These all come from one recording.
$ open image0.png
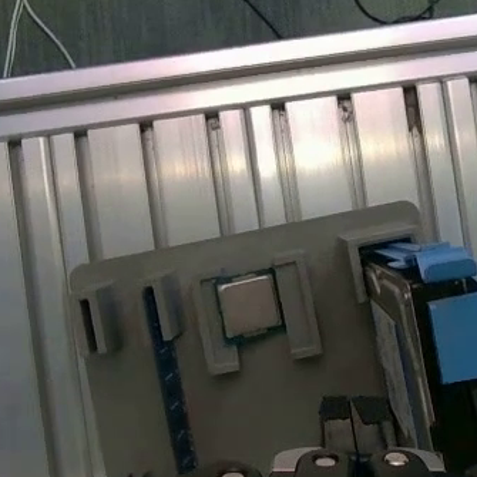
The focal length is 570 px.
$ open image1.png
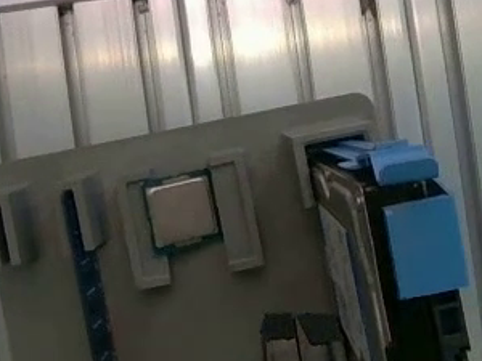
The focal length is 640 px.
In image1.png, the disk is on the right.
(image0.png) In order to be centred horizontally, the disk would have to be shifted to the left.
